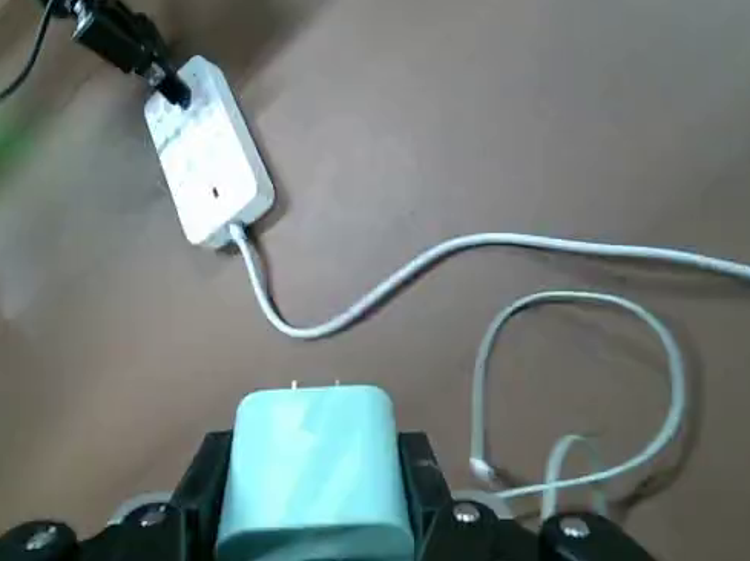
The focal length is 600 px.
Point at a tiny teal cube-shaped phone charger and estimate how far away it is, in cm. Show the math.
Position in the image: (313, 494)
Opposite edges: (224, 499), (403, 491)
Size in pixels = sqrt((403 - 224)^2 + (499 - 491)^2) = 179 px
Physical size: about 3.8 cm
Depth = focal length * physical size / size in pixels = 600 * 3.8 / 179 = 12.7 cm
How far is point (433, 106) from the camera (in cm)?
46.3
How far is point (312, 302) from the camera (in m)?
0.483
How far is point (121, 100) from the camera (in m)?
0.667
